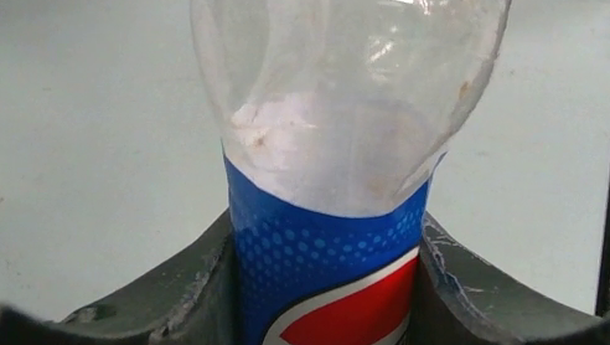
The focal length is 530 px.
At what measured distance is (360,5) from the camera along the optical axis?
0.266ft

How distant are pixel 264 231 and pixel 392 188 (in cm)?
2.5

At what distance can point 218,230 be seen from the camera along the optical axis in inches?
4.58

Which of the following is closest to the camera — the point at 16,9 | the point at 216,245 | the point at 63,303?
the point at 216,245

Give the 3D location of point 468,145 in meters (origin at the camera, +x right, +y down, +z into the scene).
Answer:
(0.113, -0.018, 0.361)

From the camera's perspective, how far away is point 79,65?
0.493 m

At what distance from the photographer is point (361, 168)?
0.085m

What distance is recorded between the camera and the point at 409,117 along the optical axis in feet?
0.277

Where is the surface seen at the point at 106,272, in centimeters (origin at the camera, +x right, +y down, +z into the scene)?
(-14.6, 7.3, 40.7)

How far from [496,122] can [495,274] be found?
0.295 metres

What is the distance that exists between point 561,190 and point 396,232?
28.1cm

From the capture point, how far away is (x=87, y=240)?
1.386 feet

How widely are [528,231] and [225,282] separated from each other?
0.941 feet

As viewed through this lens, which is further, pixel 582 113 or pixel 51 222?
pixel 51 222

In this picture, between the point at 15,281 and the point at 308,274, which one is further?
the point at 15,281

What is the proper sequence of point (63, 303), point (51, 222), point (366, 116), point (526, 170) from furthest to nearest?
point (51, 222) → point (63, 303) → point (526, 170) → point (366, 116)

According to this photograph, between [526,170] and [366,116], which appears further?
[526,170]

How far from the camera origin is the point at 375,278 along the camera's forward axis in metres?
0.097

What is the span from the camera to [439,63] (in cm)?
8.4

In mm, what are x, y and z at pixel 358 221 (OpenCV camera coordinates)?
(9, 8, 90)

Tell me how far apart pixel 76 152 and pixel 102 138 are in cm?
2.5

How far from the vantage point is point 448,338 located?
0.074m

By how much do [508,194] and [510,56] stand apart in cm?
10.5
